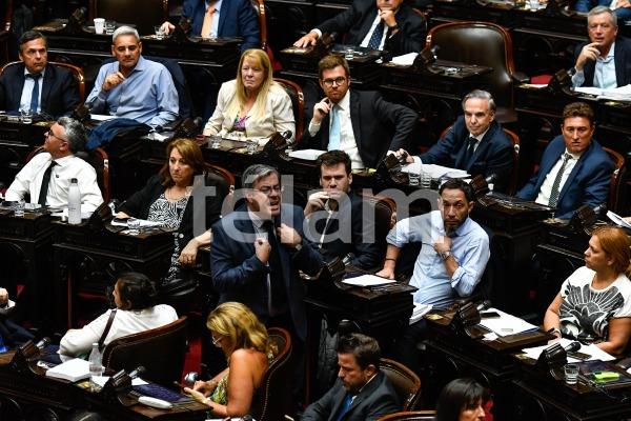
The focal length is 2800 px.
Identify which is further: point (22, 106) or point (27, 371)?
point (22, 106)

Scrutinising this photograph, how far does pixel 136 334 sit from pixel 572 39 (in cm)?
557

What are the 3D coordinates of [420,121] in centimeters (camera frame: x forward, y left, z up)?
(1596, -60, 51)

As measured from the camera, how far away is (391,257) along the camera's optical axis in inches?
501

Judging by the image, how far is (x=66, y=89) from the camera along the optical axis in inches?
635

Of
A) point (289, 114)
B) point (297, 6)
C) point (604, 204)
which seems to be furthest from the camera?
point (297, 6)

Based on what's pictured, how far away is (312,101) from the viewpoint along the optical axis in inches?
620

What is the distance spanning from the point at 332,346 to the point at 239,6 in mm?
5191

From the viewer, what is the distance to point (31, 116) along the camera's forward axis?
50.9 ft

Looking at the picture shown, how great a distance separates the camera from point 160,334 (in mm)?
11195

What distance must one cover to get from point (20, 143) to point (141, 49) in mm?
1368

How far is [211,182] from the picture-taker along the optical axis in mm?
13625

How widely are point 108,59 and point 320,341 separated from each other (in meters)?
4.81

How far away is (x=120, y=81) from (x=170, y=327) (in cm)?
479

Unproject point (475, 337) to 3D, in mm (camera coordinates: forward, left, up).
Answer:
(10859, -622, -491)

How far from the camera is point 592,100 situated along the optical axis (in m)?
14.1

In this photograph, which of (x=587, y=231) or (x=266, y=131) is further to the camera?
(x=266, y=131)

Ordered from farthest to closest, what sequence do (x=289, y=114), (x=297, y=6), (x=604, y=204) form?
(x=297, y=6) → (x=289, y=114) → (x=604, y=204)

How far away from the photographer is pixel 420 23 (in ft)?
53.3

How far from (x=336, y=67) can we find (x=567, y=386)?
4.70 meters

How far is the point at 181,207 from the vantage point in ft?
44.3

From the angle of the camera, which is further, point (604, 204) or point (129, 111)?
point (129, 111)

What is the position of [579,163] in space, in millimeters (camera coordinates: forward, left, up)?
(13078, -1235, 219)
